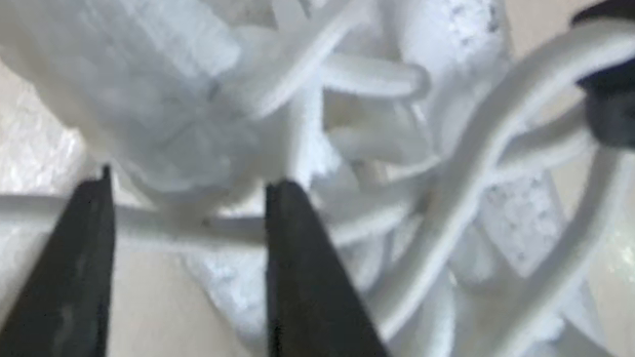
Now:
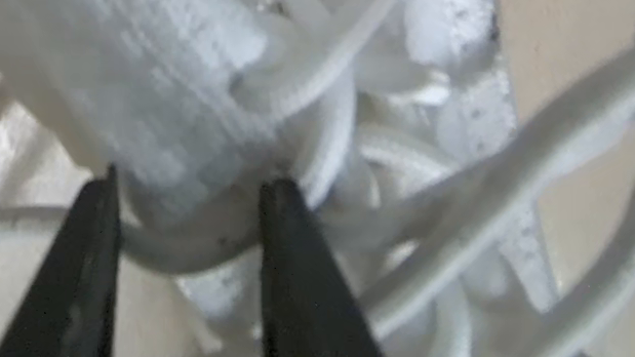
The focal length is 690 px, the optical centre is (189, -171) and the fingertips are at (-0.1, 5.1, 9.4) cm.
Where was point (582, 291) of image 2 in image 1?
[548, 267]
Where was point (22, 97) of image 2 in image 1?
[45, 102]
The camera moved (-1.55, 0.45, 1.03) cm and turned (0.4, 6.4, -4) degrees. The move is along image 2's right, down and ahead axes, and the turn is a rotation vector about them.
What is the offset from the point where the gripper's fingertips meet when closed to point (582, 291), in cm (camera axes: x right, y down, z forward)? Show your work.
Same point in image 1: (548, 267)
Lens distortion: small
With the camera's turn undone = (548, 267) rotated by (-0.4, -6.4, 4) degrees = (427, 273)
Disparity in x = 427 - 582 = -155 px
Pixels from centre = 427 - 189 = 238 px
Depth = (focal length * move right - pixels from centre * move ahead) / disparity = (690 * (-1.55) - 238 * 1.03) / (-155) = (-1069.5 - 245.14) / (-155) = -1314.64 / (-155) = 8.5 cm
Right of the camera: about 4.9 cm
Down from the camera: about 5.4 cm
Offset = (right, down, depth) - fingertips = (4.9, 5.4, 8.5) - (-0.1, 5.1, 9.4) = (5.0, 0.3, -0.9) cm
Would closing now pinch that exact spot? maybe
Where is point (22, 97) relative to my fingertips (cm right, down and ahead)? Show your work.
Same point in image 1: (45, 102)
Lens distortion: small
With the camera's turn undone = (45, 102) rotated by (-0.4, -6.4, 4) degrees = (-58, 103)
Disparity in x = -58 - 22 = -80 px
Pixels from centre = -58 - 189 = -247 px
Depth = (focal length * move right - pixels from centre * move ahead) / disparity = (690 * (-1.55) - (-247) * 1.03) / (-80) = (-1069.5 - (-254.41)) / (-80) = -815.09 / (-80) = 10.2 cm
Right of the camera: about -2.5 cm
Down from the camera: about 3.7 cm
Offset = (right, down, depth) - fingertips = (-2.5, 3.7, 10.2) - (-0.1, 5.1, 9.4) = (-2.4, -1.4, 0.8) cm
Would closing now pinch that exact spot? maybe
